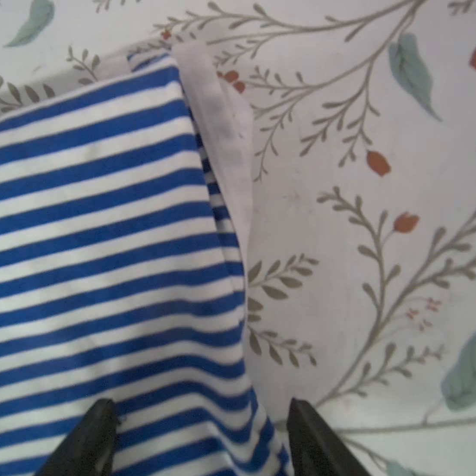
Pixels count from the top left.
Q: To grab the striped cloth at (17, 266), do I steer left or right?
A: Left
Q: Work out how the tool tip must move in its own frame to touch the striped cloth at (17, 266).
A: Left 2.5 inches, up 1.5 inches, forward 1.0 inches
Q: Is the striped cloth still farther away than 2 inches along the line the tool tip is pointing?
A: Nope
